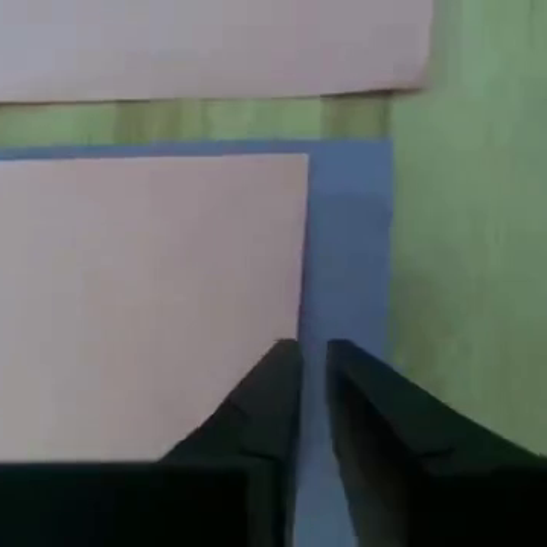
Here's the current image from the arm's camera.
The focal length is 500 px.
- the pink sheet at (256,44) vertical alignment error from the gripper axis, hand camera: Up 7.3 centimeters.
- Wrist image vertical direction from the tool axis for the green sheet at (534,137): Up.
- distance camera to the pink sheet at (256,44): 16.4 centimeters.
